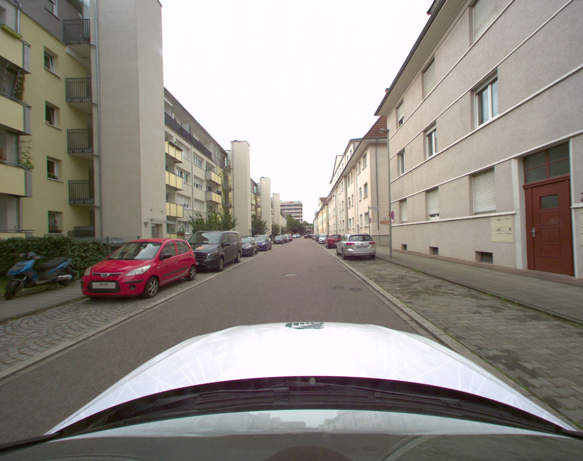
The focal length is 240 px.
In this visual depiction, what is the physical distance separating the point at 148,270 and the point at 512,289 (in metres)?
8.79

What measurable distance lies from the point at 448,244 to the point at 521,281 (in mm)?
4265

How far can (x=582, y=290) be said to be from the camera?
4.66 meters

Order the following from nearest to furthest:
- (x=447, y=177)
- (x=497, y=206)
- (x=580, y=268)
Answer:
(x=580, y=268)
(x=497, y=206)
(x=447, y=177)

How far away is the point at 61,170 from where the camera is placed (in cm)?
1324

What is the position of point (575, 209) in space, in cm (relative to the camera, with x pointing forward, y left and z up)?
(508, -645, 47)

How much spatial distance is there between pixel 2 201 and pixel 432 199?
19.6 meters

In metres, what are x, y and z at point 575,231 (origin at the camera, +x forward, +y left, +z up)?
(5.09, -6.47, -0.02)

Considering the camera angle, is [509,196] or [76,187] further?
[76,187]

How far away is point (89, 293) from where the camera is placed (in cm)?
584

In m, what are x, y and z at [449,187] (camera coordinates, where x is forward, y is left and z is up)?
(9.66, -6.68, 1.77)

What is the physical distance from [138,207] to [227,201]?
2819cm

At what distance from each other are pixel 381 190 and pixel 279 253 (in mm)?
11910

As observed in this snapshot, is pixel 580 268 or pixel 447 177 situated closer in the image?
pixel 580 268

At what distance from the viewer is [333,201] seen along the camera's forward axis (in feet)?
162

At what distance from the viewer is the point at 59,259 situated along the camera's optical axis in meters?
7.33

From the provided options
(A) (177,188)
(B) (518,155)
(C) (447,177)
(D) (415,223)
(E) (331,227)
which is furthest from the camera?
(E) (331,227)

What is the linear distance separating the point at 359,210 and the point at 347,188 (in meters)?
8.67

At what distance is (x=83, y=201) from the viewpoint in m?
13.4

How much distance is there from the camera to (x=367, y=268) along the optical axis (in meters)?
9.52

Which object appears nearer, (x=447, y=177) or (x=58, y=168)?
(x=447, y=177)

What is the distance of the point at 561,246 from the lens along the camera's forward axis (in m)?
5.57

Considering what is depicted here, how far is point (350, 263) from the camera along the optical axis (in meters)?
11.5
